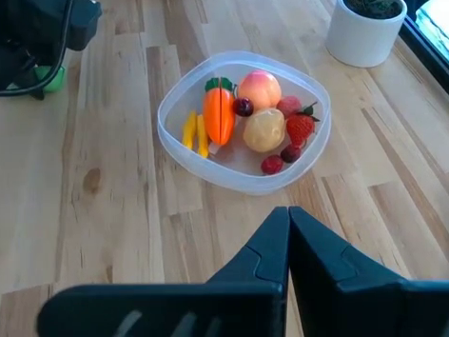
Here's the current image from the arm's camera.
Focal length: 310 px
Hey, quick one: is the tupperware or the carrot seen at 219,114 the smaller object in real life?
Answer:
The carrot
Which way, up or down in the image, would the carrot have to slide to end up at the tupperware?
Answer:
Down
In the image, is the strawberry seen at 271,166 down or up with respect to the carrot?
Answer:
Down
